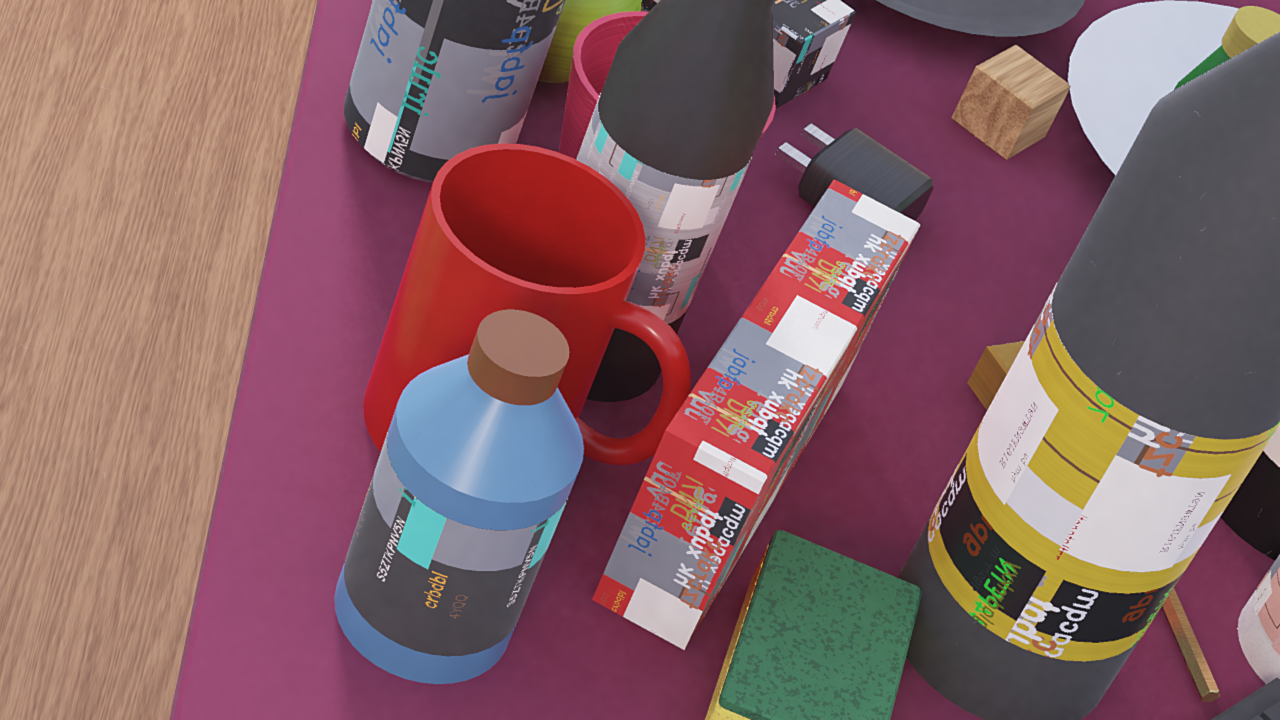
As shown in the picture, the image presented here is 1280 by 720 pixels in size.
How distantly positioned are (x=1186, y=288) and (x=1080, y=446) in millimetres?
76

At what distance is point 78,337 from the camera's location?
2206mm

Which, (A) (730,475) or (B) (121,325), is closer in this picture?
(A) (730,475)

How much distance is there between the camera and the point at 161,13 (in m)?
2.548

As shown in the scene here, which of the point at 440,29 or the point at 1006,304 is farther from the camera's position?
the point at 1006,304

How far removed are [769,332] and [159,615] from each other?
116.6 cm

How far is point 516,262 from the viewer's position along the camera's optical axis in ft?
3.256

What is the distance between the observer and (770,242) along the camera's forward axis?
1.135 metres

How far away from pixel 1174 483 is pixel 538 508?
212 millimetres

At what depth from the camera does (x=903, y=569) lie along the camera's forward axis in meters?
0.995

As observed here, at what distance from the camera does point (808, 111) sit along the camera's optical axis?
1.212 m

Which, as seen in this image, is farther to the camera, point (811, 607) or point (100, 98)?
point (100, 98)

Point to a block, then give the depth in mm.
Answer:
(1010, 102), 1216 mm

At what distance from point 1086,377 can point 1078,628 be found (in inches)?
4.16

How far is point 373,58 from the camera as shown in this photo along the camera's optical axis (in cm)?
106.8

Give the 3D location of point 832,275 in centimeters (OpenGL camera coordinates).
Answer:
(7.1, 3.1, -98.2)

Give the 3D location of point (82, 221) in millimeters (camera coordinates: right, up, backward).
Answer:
(-482, 120, -2307)

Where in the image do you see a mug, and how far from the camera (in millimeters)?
(537, 242), 985 millimeters

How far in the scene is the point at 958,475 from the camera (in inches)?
37.55
